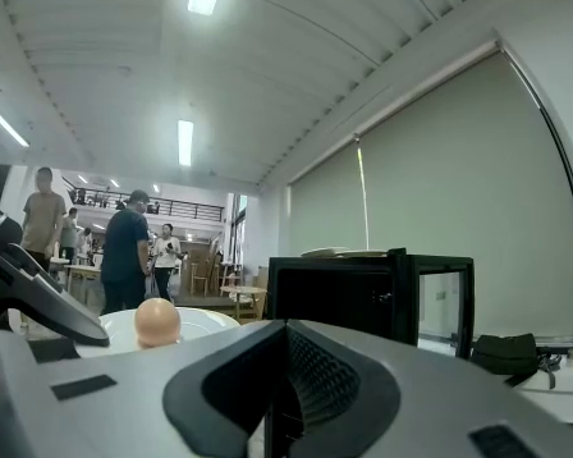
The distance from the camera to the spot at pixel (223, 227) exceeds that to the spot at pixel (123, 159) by 2.02 meters.
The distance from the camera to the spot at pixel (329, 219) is 2.44 meters.
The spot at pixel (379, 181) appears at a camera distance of 1.80 meters.
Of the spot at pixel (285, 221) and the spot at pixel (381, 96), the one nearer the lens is the spot at pixel (381, 96).
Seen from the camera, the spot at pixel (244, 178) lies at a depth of 4.00 meters.
